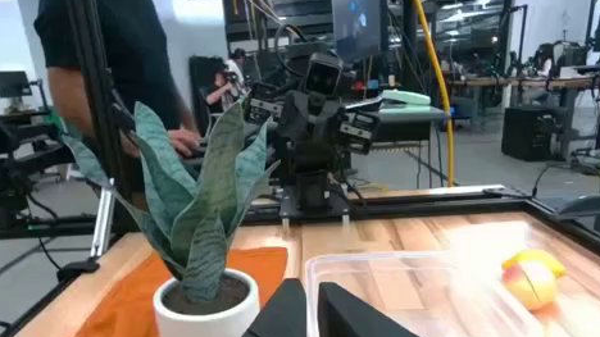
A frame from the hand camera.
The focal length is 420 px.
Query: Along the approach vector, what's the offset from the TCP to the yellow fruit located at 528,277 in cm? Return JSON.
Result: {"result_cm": 28.5}
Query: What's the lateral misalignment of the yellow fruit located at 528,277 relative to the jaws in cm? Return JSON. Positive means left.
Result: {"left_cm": -26.2}
